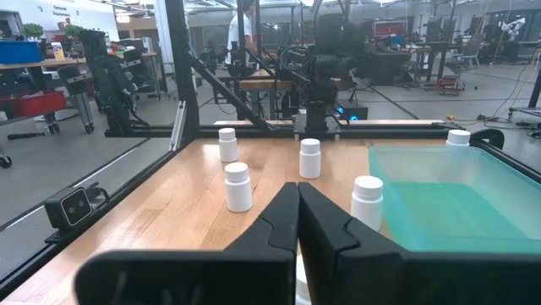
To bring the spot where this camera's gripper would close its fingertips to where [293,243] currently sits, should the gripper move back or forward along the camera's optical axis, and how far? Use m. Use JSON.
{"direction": "back", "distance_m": 0.048}

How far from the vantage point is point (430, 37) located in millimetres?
4081

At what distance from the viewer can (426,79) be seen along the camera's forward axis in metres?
4.498

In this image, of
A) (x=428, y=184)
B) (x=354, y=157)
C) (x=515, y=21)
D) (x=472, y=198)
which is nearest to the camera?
(x=472, y=198)

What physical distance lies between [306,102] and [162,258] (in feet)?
2.272

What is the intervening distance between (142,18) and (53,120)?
6.866ft

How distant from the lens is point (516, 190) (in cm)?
38.4

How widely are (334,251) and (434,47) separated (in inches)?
196.84

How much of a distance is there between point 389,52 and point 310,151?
0.263 meters

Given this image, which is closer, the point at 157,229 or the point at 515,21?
the point at 157,229

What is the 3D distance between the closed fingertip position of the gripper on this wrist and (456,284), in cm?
7.6

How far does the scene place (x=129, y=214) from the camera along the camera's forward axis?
42.5cm

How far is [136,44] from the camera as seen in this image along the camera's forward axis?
4453mm

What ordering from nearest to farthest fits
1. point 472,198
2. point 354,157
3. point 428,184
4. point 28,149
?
point 472,198, point 428,184, point 354,157, point 28,149

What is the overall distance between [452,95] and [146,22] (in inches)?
196.86

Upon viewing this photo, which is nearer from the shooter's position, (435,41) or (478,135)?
(478,135)

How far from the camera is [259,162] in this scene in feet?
1.967

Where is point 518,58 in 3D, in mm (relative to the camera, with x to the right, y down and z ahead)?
(3515, -1303, 3839)

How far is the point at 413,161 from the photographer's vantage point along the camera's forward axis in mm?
477

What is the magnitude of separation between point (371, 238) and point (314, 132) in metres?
0.669

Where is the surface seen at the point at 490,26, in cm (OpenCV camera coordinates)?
(318.5, -179.1, 391.2)

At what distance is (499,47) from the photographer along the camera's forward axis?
3920 mm

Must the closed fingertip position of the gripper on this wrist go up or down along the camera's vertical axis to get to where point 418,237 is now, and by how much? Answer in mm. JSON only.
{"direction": "down", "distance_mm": 70}

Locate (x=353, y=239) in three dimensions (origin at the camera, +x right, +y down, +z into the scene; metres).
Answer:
(0.019, 0.020, 0.062)

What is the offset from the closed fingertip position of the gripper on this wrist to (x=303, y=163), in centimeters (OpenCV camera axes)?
(5.4, 0.3, 40.3)

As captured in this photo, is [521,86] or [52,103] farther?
[521,86]

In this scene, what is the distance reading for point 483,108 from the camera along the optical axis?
3.583 metres
